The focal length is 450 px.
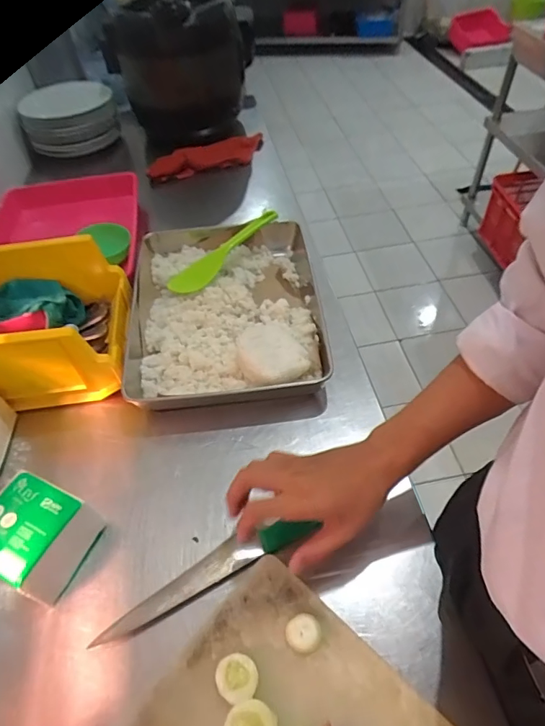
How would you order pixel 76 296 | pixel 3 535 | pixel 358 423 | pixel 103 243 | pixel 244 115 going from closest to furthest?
pixel 3 535, pixel 358 423, pixel 76 296, pixel 103 243, pixel 244 115

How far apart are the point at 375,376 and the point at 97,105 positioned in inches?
50.54

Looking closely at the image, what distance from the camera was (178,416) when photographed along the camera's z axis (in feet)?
2.054

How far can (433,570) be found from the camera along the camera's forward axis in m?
0.476

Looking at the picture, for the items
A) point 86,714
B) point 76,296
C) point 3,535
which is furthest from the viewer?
point 76,296

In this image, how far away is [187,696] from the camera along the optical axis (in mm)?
414

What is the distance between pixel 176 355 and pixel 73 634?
0.355 metres

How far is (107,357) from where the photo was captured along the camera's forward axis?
23.14 inches

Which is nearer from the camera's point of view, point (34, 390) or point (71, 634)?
point (71, 634)

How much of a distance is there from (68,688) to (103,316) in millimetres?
464

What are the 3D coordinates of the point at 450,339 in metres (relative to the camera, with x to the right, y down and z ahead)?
(0.709, -0.093, 1.803)

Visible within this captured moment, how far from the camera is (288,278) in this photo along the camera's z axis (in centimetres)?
78.0

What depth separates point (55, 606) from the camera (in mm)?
480

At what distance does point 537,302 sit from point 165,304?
52.3 centimetres

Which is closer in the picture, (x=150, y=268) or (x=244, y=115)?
(x=150, y=268)

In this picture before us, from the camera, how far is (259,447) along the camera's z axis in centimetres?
59.2

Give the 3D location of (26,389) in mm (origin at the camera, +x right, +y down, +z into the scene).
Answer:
(-343, 37, 630)

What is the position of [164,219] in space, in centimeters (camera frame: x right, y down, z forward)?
(-27.0, -36.1, 113.4)

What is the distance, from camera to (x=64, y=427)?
24.83 inches

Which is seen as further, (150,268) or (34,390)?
(150,268)

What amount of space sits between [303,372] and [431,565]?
0.886 feet

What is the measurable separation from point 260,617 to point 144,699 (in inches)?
4.89

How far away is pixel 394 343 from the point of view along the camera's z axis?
1.834 metres
